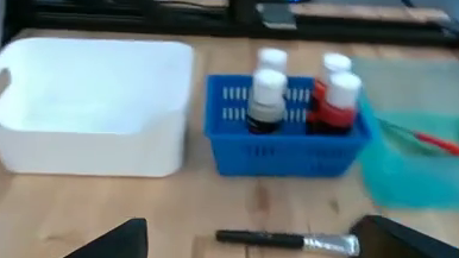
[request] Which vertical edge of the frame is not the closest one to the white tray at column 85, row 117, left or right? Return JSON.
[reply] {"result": "right"}
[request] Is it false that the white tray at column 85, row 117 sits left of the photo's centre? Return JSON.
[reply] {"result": "no"}
